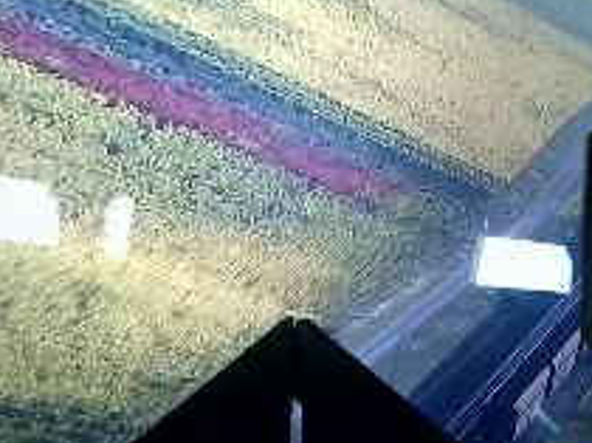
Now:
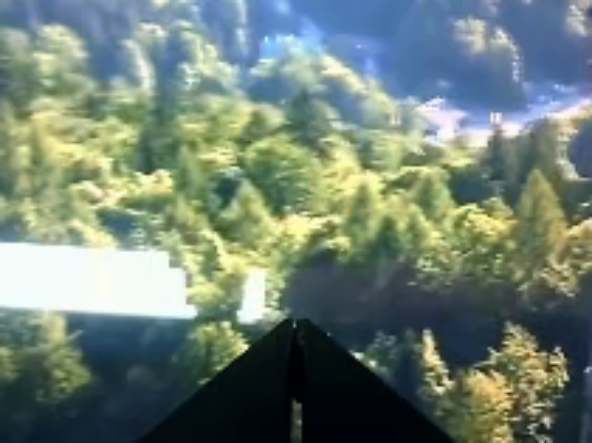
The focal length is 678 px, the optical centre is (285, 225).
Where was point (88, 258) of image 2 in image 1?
out of view
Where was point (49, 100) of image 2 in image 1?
out of view
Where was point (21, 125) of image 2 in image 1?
out of view
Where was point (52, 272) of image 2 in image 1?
out of view
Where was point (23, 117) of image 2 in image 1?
out of view
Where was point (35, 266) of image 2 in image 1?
out of view
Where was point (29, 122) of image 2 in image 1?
out of view
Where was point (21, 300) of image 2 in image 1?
out of view
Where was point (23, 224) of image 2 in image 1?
out of view
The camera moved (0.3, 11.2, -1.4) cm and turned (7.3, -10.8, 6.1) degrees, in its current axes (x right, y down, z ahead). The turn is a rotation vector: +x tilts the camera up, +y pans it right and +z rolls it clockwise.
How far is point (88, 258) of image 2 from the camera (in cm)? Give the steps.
Same point in image 1: out of view, so can't triangulate
Estimated depth ~ 38.2 cm
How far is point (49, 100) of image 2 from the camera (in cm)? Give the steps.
Same point in image 1: out of view, so can't triangulate
Estimated depth ~ 37.3 cm
